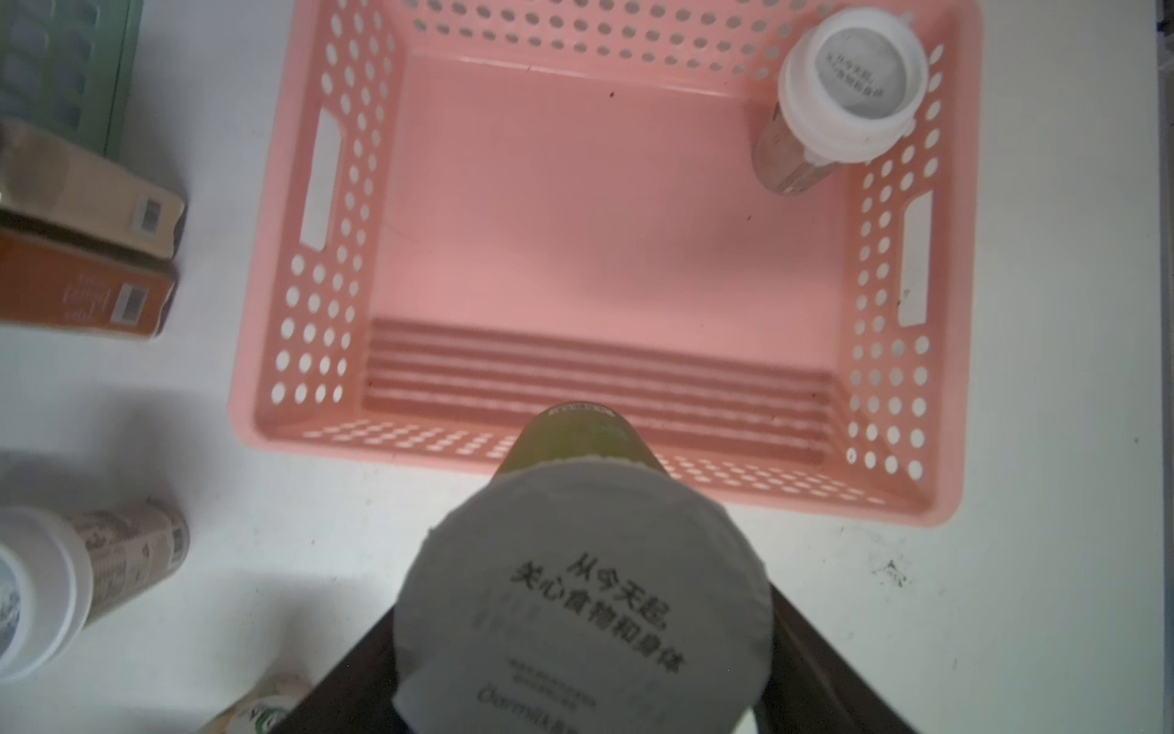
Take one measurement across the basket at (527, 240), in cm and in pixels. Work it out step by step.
Actual span ≈ 34.3 cm
Opposite edges: (258, 223), (971, 263)
Span in the image = √((971 − 258)² + (263 − 223)²) = 714 px
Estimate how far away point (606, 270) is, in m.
0.27
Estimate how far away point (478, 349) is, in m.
0.27
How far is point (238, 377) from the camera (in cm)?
18.4
